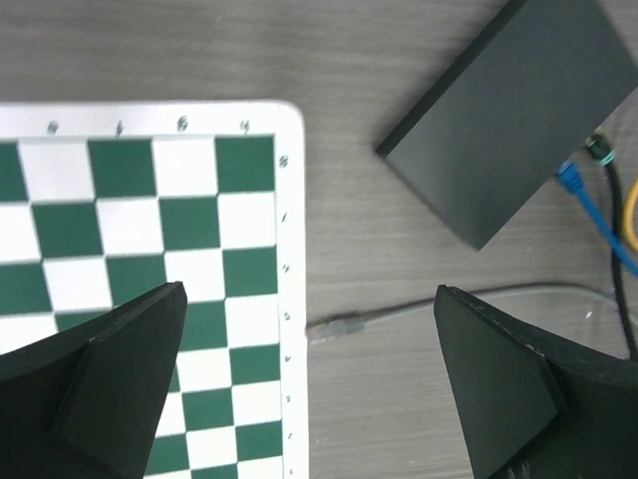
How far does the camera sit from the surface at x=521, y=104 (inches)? 10.8 inches
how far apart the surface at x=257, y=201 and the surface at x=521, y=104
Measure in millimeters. 180 millimeters
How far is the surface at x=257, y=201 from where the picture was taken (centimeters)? 28.4 centimeters
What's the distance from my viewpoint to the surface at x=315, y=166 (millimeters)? 286 millimeters
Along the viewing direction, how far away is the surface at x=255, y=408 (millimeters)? 334 millimeters
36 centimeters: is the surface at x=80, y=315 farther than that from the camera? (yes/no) No
